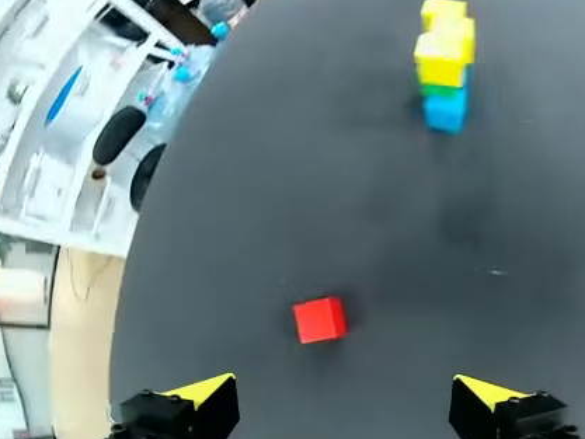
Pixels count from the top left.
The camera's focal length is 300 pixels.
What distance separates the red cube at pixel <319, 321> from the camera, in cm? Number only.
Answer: 20.9
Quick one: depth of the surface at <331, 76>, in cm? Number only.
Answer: 31.6
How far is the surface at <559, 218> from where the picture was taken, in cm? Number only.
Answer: 17.0
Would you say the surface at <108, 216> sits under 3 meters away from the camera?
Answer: yes
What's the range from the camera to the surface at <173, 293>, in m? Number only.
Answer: 0.329
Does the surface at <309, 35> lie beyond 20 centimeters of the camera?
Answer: yes
